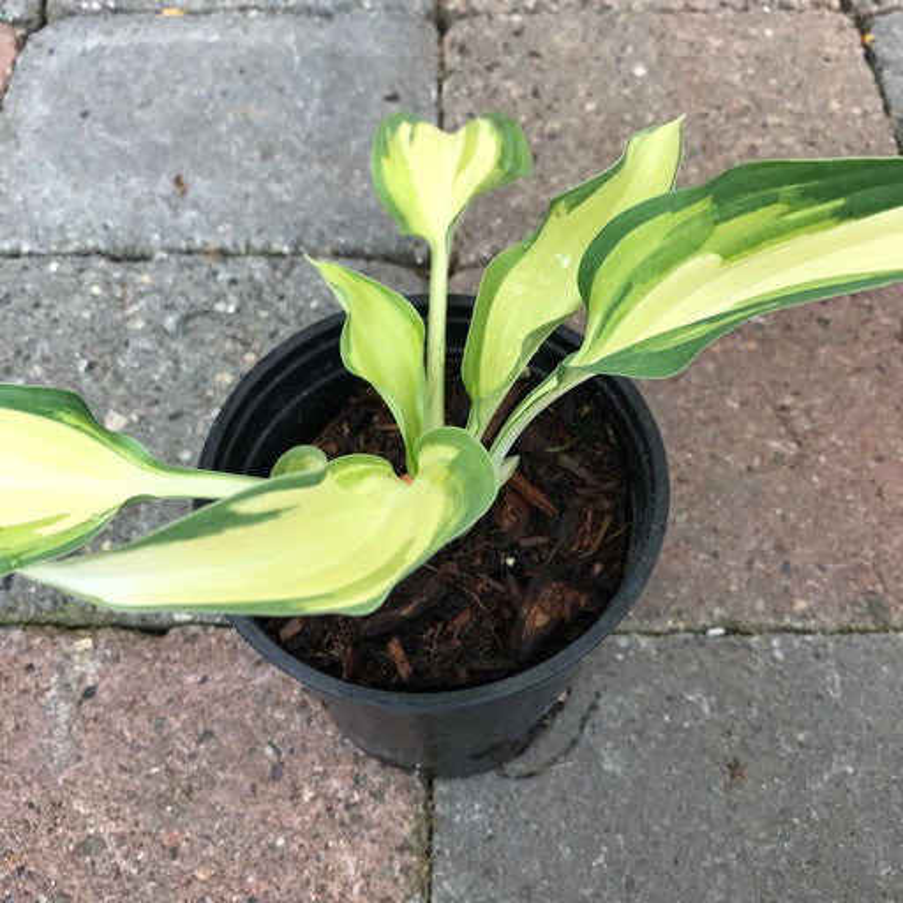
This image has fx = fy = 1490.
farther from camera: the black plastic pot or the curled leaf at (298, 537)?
black plastic pot
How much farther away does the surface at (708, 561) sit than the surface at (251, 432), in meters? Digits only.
0.121
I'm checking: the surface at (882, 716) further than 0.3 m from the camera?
Yes.
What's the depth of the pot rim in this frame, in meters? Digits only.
0.493
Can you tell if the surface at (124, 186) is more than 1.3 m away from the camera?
No.
